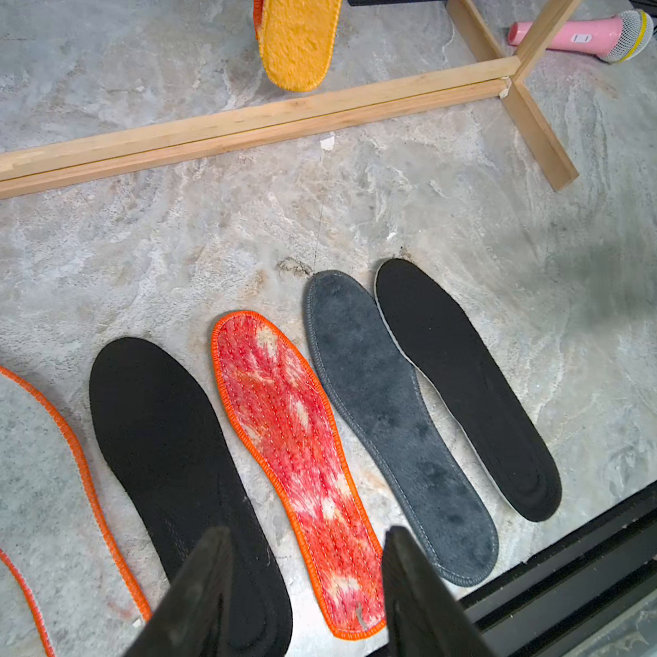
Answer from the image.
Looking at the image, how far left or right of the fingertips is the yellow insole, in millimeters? 5 mm left.
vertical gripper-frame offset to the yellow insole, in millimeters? 167 mm up.
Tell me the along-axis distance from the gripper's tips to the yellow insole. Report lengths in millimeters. 322 mm.
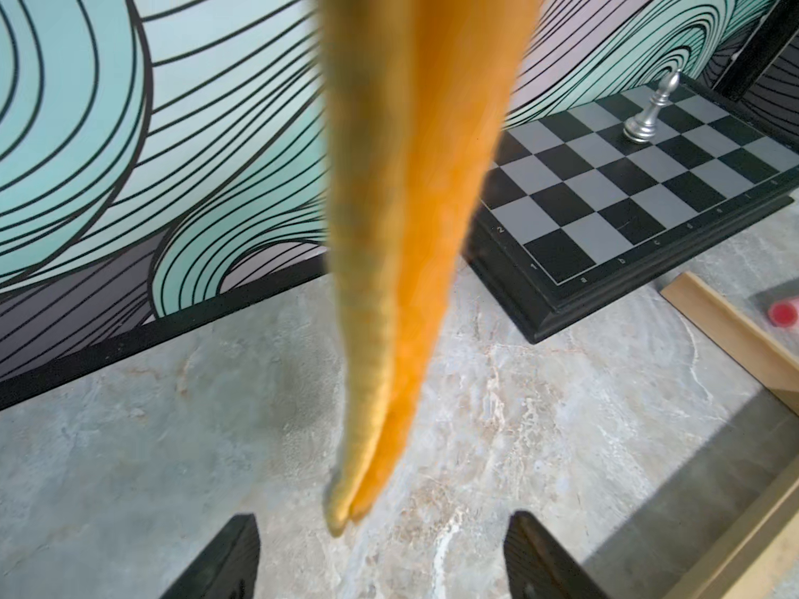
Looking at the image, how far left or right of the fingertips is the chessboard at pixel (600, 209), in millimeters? 184 mm right.
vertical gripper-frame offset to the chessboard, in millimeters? 34 mm up.
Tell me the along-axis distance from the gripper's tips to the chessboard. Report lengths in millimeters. 243 mm.
